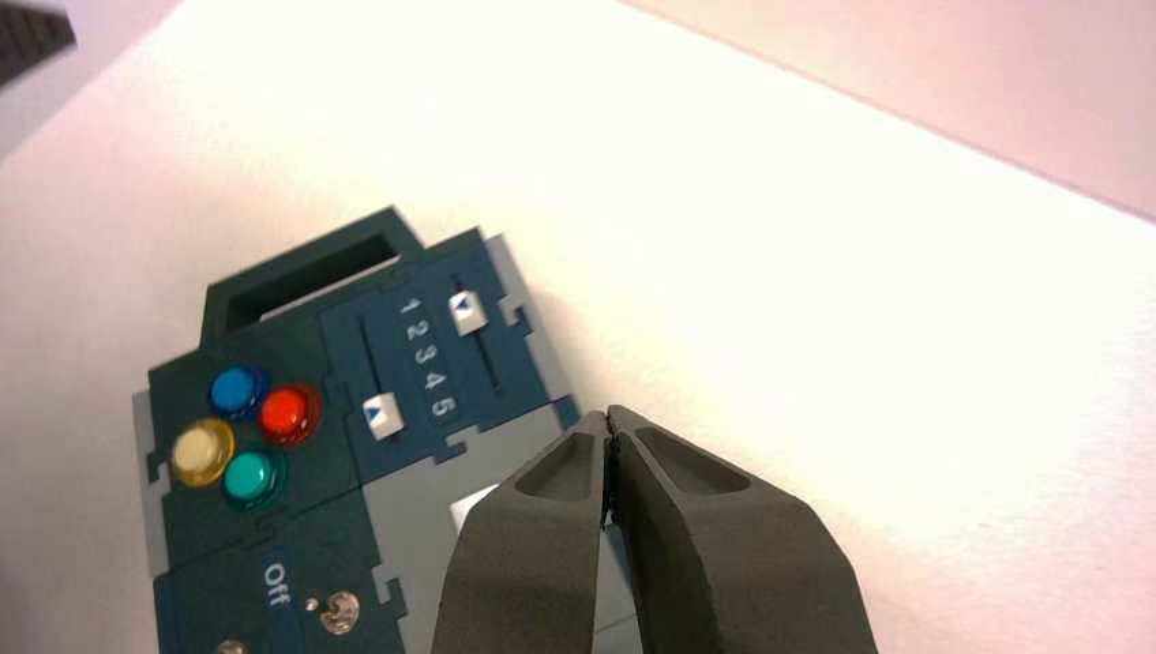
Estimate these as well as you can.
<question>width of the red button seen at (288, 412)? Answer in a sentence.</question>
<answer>The estimated width of the red button seen at (288, 412) is 0.027 m.</answer>
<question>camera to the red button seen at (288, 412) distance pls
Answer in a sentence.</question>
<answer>The red button seen at (288, 412) lies at roughly 0.284 m from the camera.</answer>
